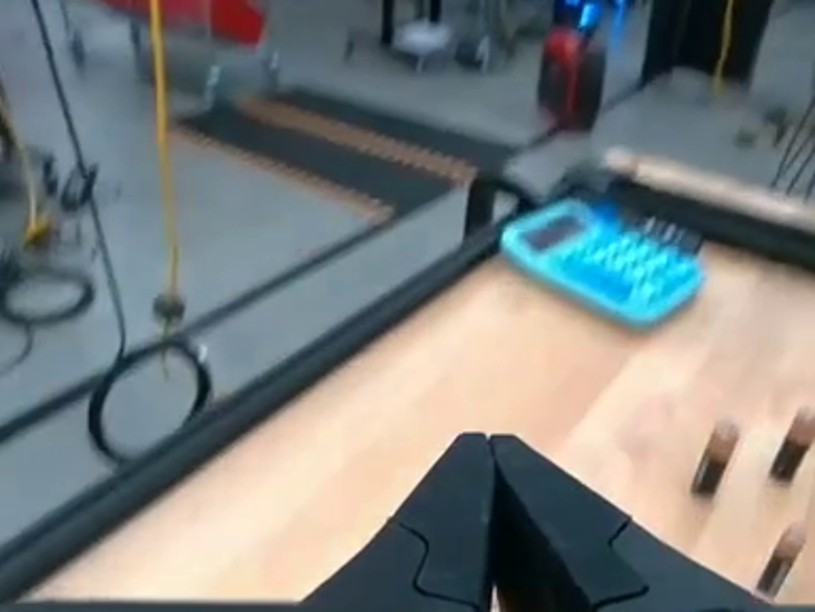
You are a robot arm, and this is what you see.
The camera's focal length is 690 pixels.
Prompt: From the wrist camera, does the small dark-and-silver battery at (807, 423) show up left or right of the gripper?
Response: right

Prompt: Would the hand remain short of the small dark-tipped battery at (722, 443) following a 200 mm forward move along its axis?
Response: yes

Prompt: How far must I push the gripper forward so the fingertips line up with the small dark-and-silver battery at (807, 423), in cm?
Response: approximately 26.1 cm

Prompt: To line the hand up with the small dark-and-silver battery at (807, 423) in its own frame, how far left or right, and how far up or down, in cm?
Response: right 20.5 cm, down 12.1 cm

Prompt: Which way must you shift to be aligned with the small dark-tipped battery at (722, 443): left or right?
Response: right

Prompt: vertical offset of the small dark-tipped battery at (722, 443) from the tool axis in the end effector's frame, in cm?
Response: down 12.4 cm

